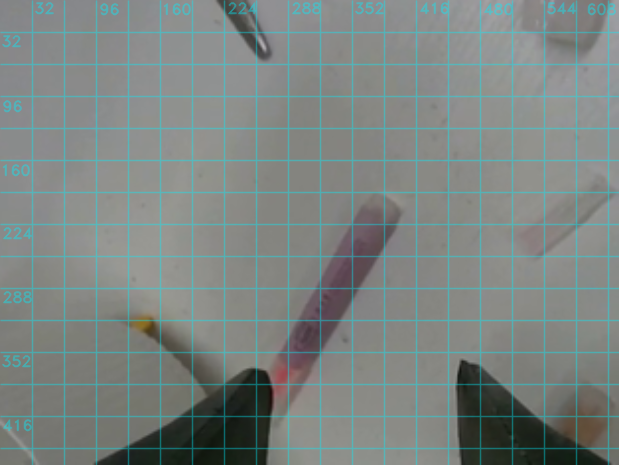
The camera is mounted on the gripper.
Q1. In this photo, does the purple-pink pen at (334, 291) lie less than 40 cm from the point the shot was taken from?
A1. Yes.

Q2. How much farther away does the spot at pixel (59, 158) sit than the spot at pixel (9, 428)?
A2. By about 10.4 cm.

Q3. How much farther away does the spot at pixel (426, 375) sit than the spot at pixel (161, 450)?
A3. Roughly 14.7 cm.

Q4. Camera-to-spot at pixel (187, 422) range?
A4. About 10.9 cm from the camera.

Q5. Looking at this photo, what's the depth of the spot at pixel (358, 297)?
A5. The spot at pixel (358, 297) sits about 25.2 cm away.

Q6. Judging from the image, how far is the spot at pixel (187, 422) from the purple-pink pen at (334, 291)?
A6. Looks like 15.2 cm.

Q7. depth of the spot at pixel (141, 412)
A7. Roughly 25.4 cm from the viewpoint.

